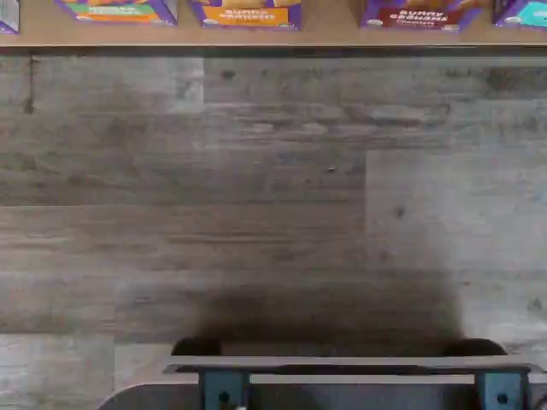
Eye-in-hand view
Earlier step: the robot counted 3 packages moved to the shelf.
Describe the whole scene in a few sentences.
A grey wood-look plank surface fills most of the view. Along the top edge is a tan board with several colorful, mostly purple packages on it, only partly in view. At the bottom edge is a dark and grey device with two blue-grey brackets, and a shadow falls on the planks just above it.
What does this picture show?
It shows a grey plank surface with colorful packages on a tan board at the top and part of a gripper or similar device at the bottom.
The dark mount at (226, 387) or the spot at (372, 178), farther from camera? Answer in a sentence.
The spot at (372, 178), it's more distant.
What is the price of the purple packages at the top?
Can't tell from the photo.
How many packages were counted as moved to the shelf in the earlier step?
The earlier step counted 3 packages moved to the shelf.
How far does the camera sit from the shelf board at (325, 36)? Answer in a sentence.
Its depth is about 718 millimeters.
